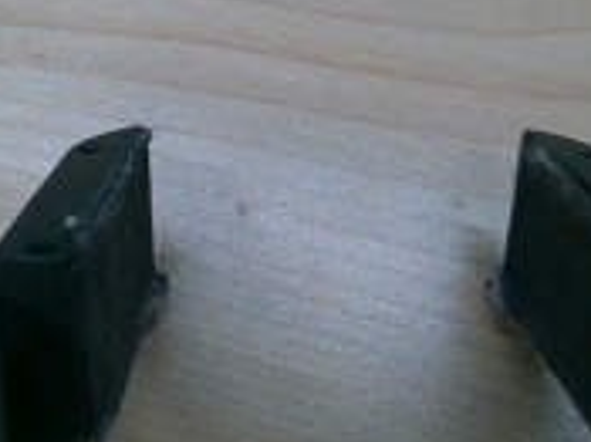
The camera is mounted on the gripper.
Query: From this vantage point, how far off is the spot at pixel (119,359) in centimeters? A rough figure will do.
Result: approximately 8 centimetres
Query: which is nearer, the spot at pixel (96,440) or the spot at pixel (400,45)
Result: the spot at pixel (96,440)
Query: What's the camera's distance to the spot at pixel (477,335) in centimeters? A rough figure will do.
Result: approximately 10 centimetres
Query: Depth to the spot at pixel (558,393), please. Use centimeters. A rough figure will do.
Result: approximately 10 centimetres
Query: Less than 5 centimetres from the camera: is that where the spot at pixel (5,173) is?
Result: no
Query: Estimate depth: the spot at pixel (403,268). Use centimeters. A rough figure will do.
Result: approximately 11 centimetres
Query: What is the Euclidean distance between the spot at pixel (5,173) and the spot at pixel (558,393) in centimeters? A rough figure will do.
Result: approximately 9 centimetres
